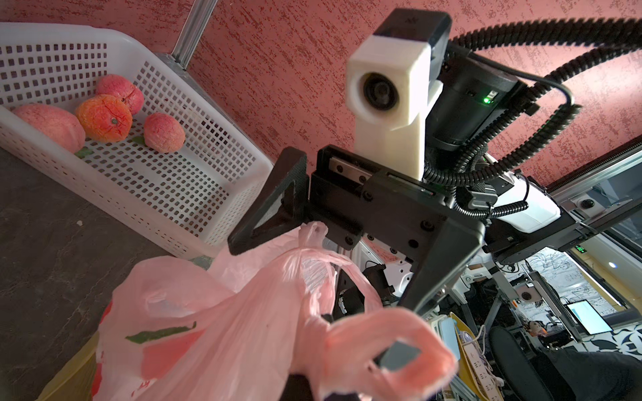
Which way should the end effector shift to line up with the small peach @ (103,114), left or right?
Left
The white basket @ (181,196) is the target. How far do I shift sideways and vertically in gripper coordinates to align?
Left 25 cm, down 10 cm
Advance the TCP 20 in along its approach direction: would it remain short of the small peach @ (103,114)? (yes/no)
No
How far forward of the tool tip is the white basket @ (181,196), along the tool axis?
31 cm
